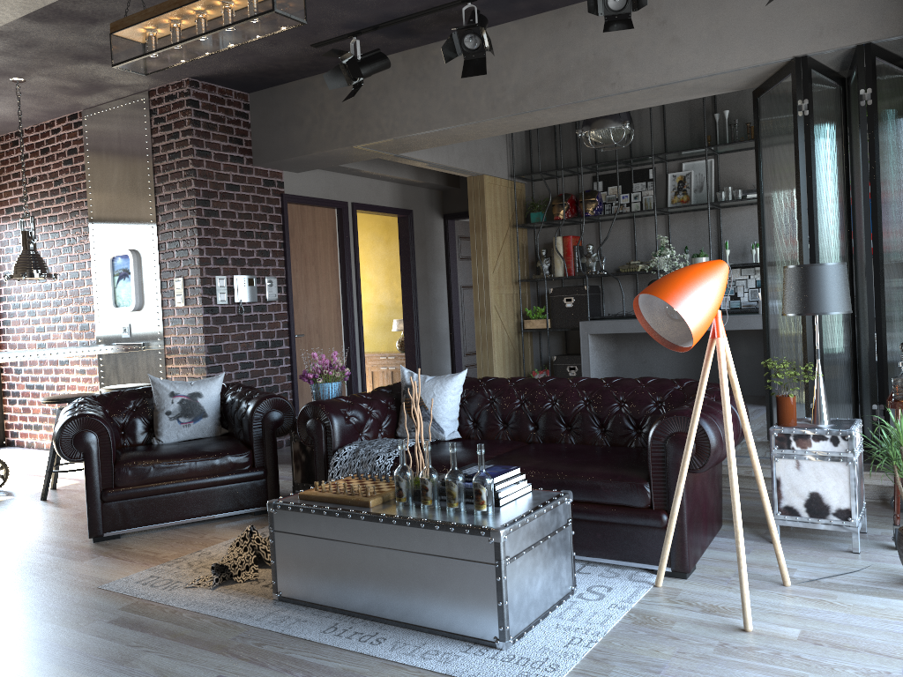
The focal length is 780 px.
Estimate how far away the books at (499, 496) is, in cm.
350.3
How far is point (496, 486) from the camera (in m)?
3.489
